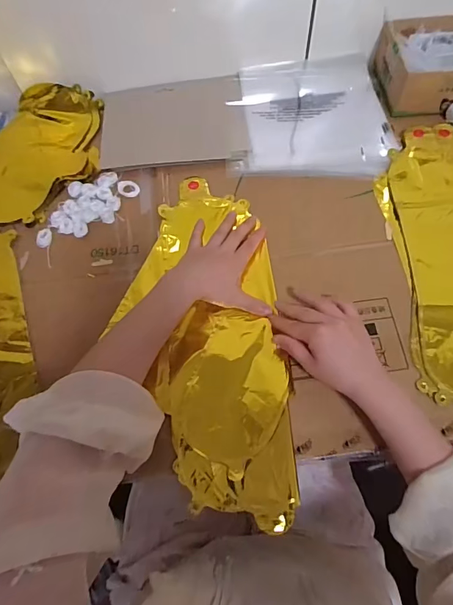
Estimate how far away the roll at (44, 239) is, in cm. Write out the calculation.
Edge pixels: (44, 228), (44, 248)
Physical span: about 2.7 cm
Apparent span = 248 - 228 = 20 px
Focal length: about 400 px
Distance = focal length * physical span / apparent span = 400 * 2.7 / 20 = 54.0 cm
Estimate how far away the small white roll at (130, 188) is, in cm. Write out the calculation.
Edge pixels: (117, 189), (140, 189)
Physical span: about 3.2 cm
Apparent span = 140 - 117 = 23 px
Distance = focal length * physical span / apparent span = 400 * 3.2 / 23 = 55.7 cm
